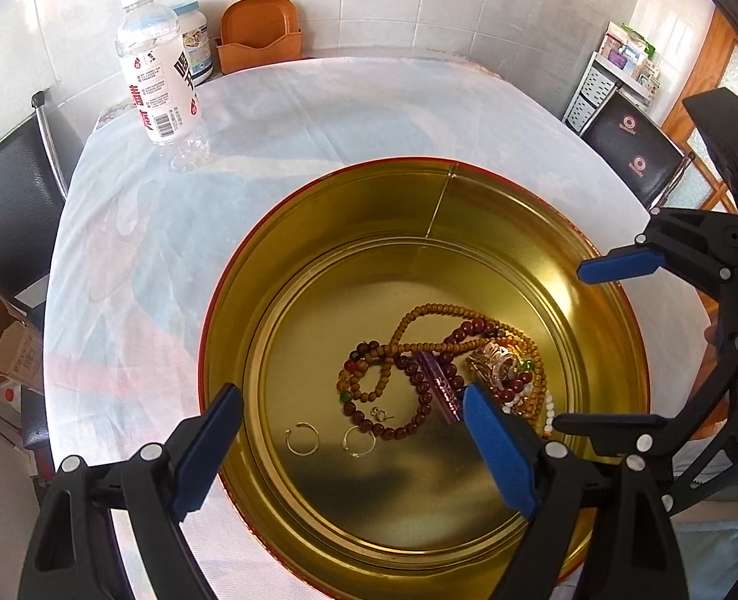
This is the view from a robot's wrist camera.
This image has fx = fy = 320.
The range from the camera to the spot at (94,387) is 169 mm.
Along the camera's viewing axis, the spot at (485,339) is 222 mm out.
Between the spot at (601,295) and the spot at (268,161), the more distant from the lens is the spot at (268,161).
